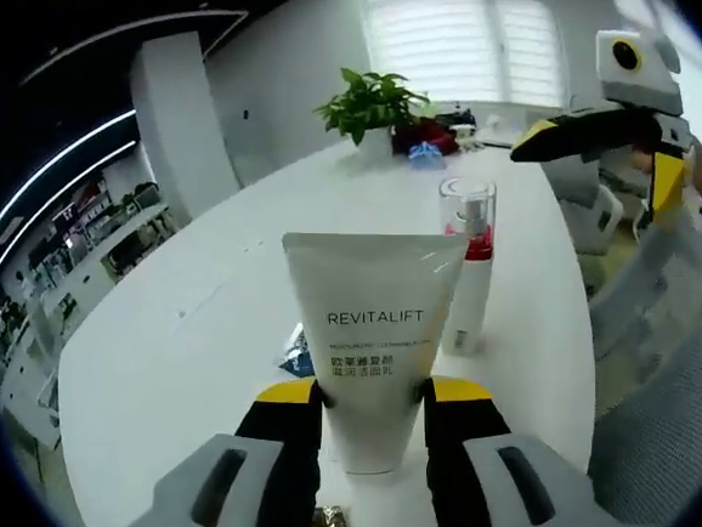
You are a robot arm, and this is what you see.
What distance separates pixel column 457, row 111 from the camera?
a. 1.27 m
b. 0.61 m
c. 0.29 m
a
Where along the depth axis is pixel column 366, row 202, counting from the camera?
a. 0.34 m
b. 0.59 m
b
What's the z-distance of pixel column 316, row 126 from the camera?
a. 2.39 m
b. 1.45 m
a
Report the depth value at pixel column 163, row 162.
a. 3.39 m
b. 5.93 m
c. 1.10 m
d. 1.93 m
d
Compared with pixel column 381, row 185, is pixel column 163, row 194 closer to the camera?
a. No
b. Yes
a
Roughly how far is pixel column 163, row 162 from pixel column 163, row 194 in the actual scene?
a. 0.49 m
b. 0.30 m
a
